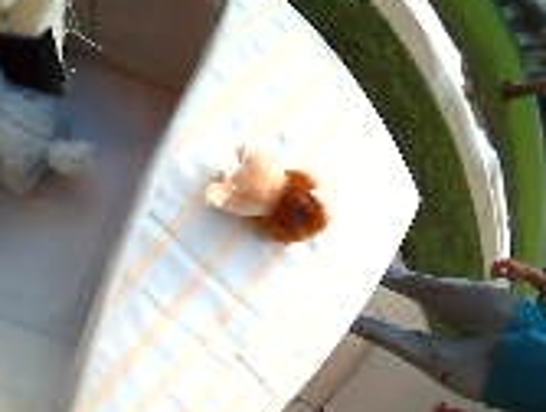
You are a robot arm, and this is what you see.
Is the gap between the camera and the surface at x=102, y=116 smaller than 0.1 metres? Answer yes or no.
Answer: No
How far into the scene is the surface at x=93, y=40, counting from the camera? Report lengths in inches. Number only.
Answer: 7
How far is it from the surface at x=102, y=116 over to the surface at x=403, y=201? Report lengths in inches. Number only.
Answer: 21
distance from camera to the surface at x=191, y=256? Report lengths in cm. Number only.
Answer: 28
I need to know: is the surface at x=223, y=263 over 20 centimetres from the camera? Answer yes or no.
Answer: Yes
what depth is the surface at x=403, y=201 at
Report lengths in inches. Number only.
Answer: 20
